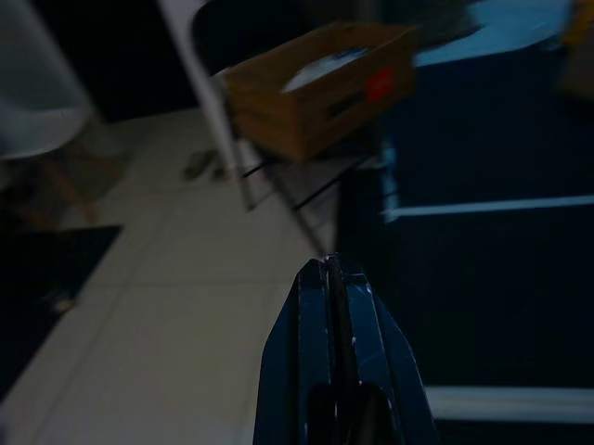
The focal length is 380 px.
The point at (542,398) appears at a camera distance of 83.4 centimeters.
In this image, the depth of the point at (298,119) is roughly 87.3 centimeters.
The point at (303,119) lies at roughly 88.0 centimeters from the camera.
The photo places the point at (329,83) at a depth of 88.3 centimeters.
Comparing how far the point at (275,141) and the point at (380,337) are from the camera, the nearer is the point at (380,337).
As far as I can tell, the point at (406,67) is 101.8 centimeters from the camera.
